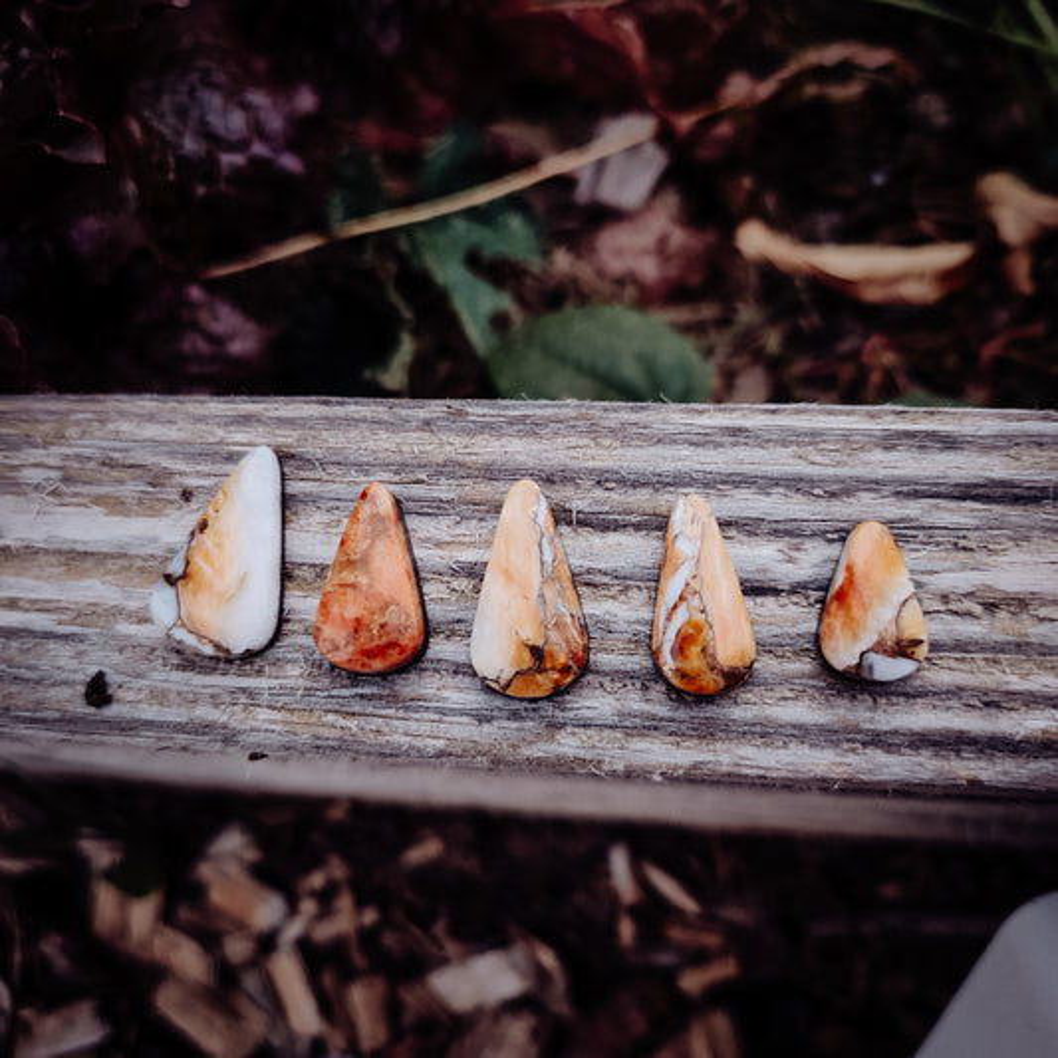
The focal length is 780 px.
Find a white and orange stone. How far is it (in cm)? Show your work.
Position in the image: (529, 604)
Endpoints: (525, 479), (530, 697)
Size in pixels = sqrt((530 - 525)^2 + (697 - 479)^2) = 218 px
Actual size: about 3.1 cm
Distance = focal length * actual size / size in pixels = 780 * 3.1 / 218 = 11.1 cm
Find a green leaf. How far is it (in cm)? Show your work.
Position in the image: (471, 239)
Endpoints: (451, 130), (487, 354)
Size in pixels = sqrt((487 - 451)^2 + (354 - 130)^2) = 227 px
Actual size: about 4.5 cm
Distance = focal length * actual size / size in pixels = 780 * 4.5 / 227 = 15.5 cm
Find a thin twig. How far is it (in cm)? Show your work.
Position in the image: (439, 205)
Endpoints: (201, 276), (654, 133)
Size in pixels = sqrt((654 - 201)^2 + (276 - 133)^2) = 475 px
Actual size: about 9.4 cm
Distance = focal length * actual size / size in pixels = 780 * 9.4 / 475 = 15.4 cm
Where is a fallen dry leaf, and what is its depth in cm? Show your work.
Position in the image: (864, 264)
Endpoints: (735, 245), (967, 278)
Size in pixels = sqrt((967 - 735)^2 + (278 - 245)^2) = 234 px
Actual size: about 4.6 cm
Distance = focal length * actual size / size in pixels = 780 * 4.6 / 234 = 15.3 cm
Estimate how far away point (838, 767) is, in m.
0.111
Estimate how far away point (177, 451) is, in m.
0.133
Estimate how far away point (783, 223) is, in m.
0.153
